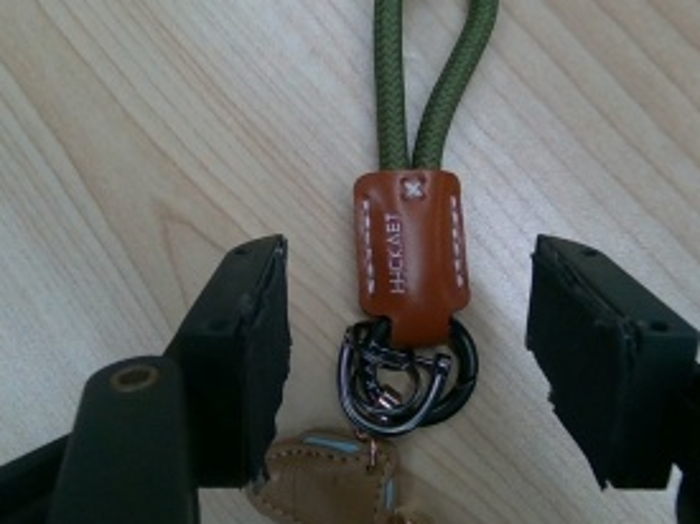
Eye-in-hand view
Camera distance of the spot at pixel (x=612, y=171)? Spell it out. -> thirteen centimetres
How far off is the spot at pixel (x=594, y=209) from whoever took this picture? Spell it out. -> thirteen centimetres
Could you work out the distance between the spot at pixel (x=561, y=148) and the spot at pixel (x=85, y=59)? Spell it out. -> thirteen centimetres
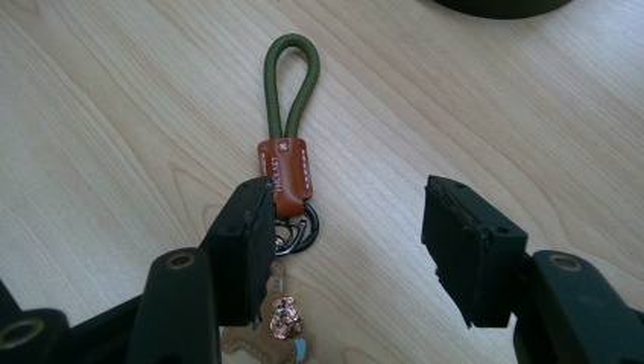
Camera distance of the spot at pixel (x=564, y=293)? Spell it out. -> six centimetres
How far off is the spot at pixel (x=303, y=120) from whoever took this picture? Spell it out. -> eighteen centimetres
Could you work out the distance between the spot at pixel (x=514, y=170) and the spot at pixel (x=120, y=61)? Spell it out. -> twenty-three centimetres
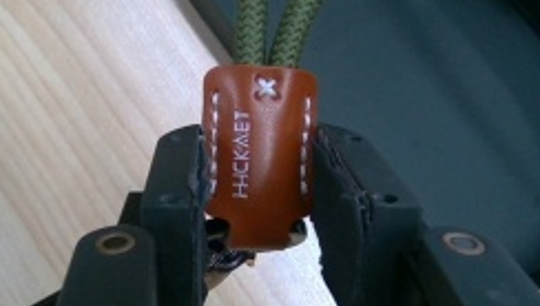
Camera distance of the spot at pixel (x=297, y=182)? Spell it out. -> ten centimetres
How far off is the spot at pixel (x=189, y=249) from whoever took this picture? Spell it out. -> eight centimetres
Could you work out the distance between the spot at pixel (x=144, y=25) and the spot at pixel (x=297, y=182)? Spell it out. -> seventeen centimetres
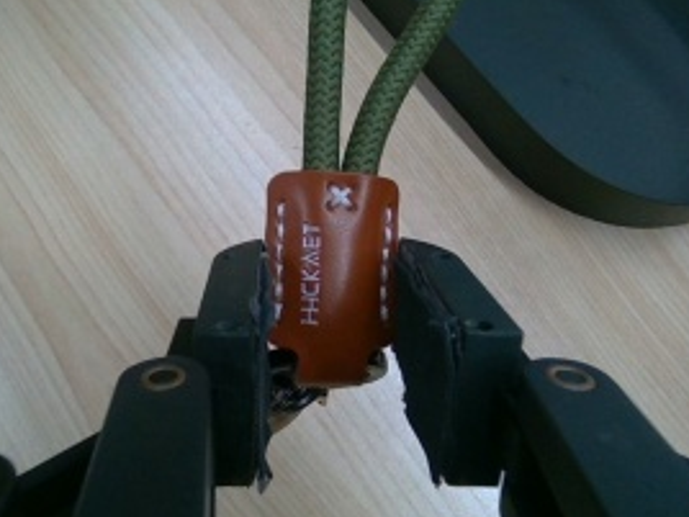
Camera distance of the spot at pixel (x=538, y=168)? Spell it out. -> twenty-three centimetres
How far off is the spot at pixel (x=47, y=47) from whoever took this picture? Spell it out. -> twenty-three centimetres
Could you work out the distance between the spot at pixel (x=551, y=315) and the spot at pixel (x=104, y=201)? Spell it out. -> eighteen centimetres
